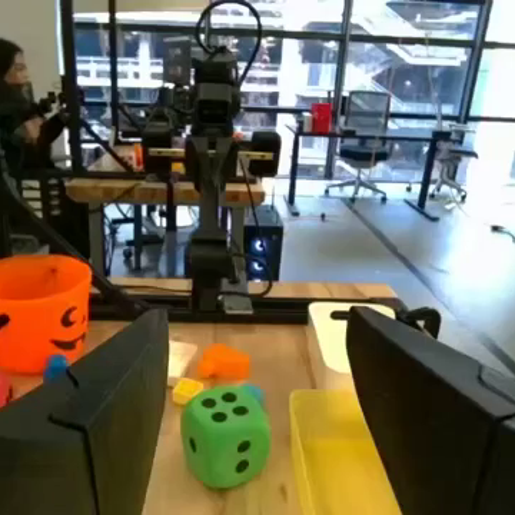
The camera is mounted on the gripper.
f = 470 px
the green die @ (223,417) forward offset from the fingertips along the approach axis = 0.314 m
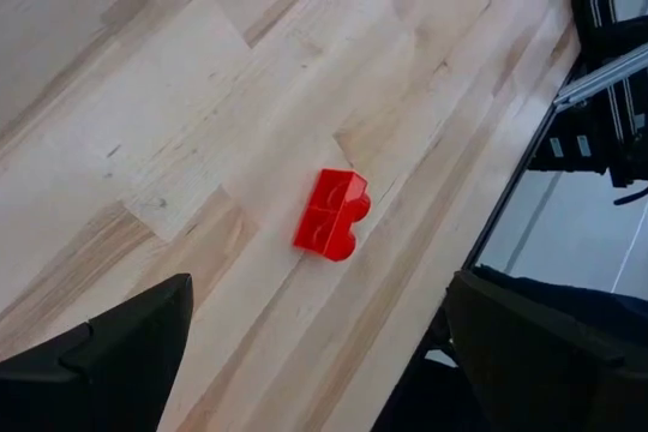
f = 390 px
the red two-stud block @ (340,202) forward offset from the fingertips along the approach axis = 0.165 m
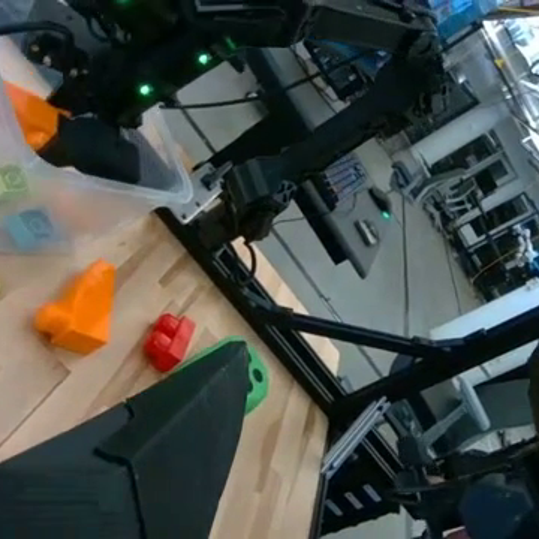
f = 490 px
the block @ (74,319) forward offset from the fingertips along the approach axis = 0.299 m
